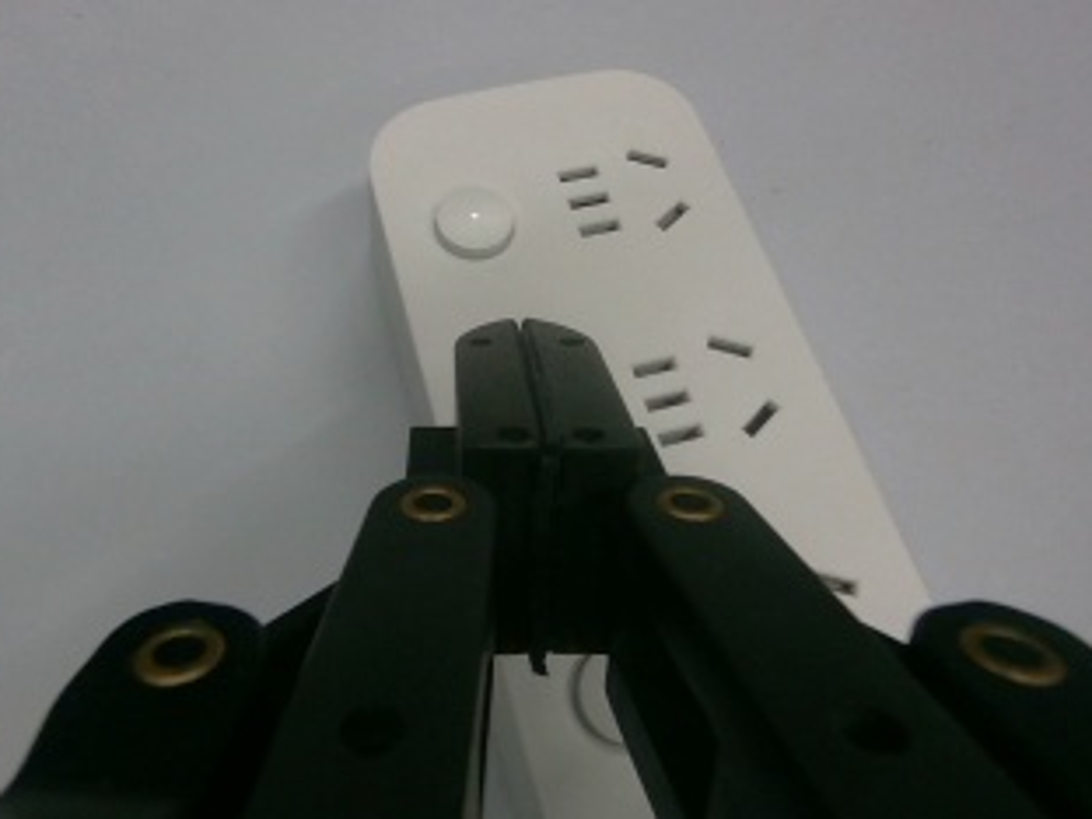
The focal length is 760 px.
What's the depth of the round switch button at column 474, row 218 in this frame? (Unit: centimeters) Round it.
14
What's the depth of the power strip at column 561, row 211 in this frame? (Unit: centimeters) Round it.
14
